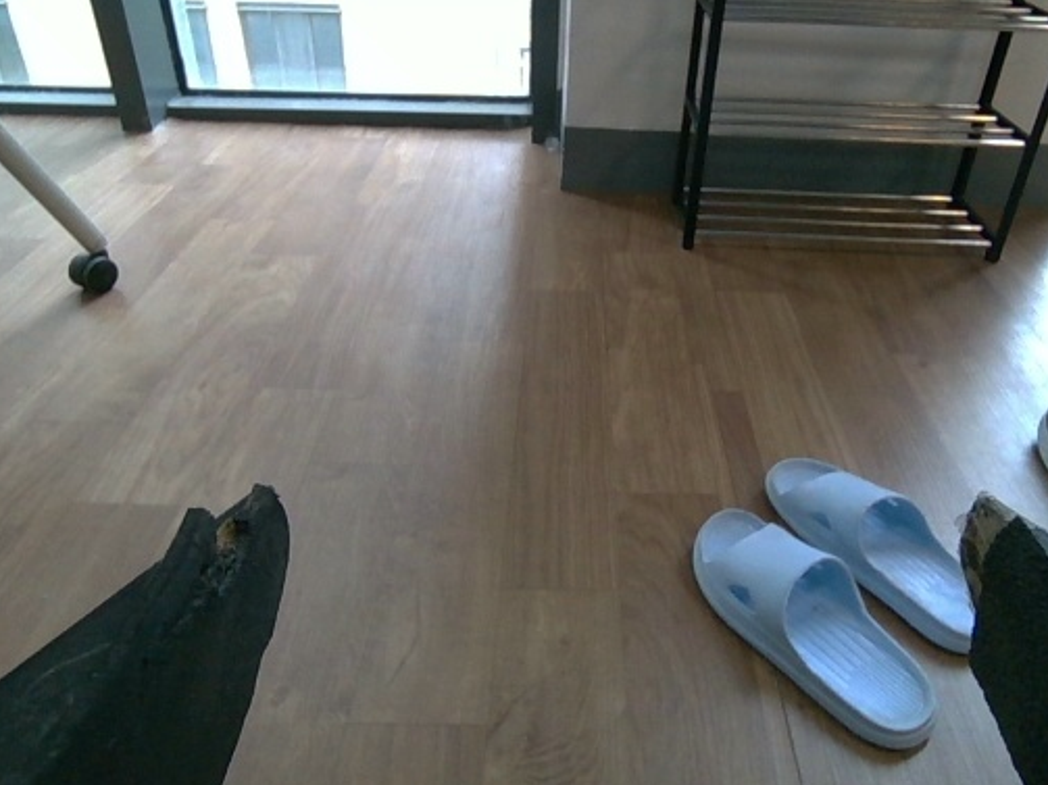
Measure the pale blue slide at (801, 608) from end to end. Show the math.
Actual span ≈ 22.8 cm
Opposite edges: (705, 525), (932, 722)
Span in pixels = √((932 − 705)² + (722 − 525)²) = 301 px
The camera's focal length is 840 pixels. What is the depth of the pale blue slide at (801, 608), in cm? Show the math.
Distance from the camera = focal length × actual span / span in pixels = 840 × 22.8 / 301 = 63.6 cm
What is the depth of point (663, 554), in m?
0.75
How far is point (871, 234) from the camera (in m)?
1.32
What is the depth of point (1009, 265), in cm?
122.4
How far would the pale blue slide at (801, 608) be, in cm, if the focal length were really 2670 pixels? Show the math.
Distance from the camera = focal length × actual span / span in pixels = 2670 × 22.8 / 301 = 202.2 cm
